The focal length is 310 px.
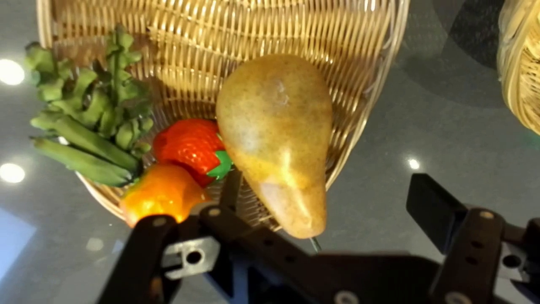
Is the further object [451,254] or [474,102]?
[474,102]

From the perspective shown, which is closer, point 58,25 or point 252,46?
point 58,25

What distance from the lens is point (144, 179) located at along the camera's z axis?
15.4cm

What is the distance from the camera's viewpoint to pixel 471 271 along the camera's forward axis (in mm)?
80

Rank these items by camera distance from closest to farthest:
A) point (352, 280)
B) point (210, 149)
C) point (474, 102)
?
point (352, 280)
point (210, 149)
point (474, 102)

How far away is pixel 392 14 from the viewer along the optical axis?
150mm

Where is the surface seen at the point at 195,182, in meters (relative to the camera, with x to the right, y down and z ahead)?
(-0.040, 0.016, 0.166)

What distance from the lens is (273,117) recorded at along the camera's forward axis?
0.476 feet

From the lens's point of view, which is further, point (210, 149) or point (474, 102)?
point (474, 102)

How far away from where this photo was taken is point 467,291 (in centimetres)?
7.1

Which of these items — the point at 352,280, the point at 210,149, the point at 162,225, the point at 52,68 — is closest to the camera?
the point at 352,280

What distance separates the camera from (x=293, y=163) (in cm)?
15.3

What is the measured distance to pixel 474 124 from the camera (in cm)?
25.4

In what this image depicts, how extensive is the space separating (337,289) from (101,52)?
151 mm

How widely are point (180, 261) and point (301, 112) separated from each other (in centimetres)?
8.3

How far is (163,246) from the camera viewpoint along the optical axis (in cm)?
9.5

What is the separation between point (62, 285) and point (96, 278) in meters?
0.031

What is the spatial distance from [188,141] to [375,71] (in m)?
0.109

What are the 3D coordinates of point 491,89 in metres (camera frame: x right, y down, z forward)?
(0.171, -0.049, 0.239)

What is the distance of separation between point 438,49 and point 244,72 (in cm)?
14.9

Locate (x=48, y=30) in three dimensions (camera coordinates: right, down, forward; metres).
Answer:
(-0.092, -0.050, 0.128)

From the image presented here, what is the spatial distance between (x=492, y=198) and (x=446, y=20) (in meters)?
0.189

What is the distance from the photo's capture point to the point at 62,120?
0.441ft
